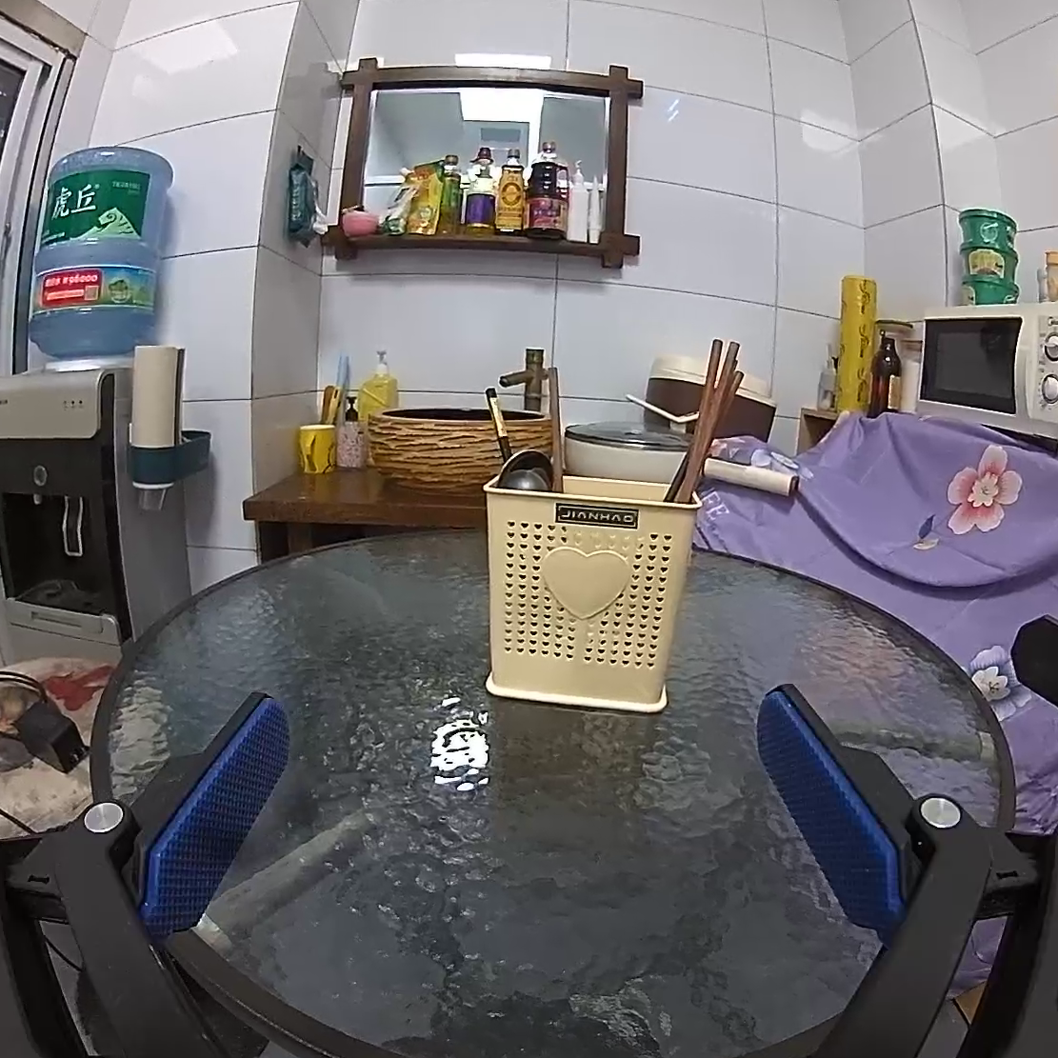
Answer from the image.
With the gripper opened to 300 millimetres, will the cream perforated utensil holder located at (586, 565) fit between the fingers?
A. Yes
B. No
A
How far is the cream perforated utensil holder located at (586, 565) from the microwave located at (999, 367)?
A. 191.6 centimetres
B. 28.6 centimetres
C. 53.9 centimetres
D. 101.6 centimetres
D
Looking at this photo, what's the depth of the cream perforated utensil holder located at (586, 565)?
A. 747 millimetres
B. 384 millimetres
B
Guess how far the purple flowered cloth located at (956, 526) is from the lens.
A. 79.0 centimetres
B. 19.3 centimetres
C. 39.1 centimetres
A
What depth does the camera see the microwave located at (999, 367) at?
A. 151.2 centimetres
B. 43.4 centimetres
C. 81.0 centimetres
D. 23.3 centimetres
C
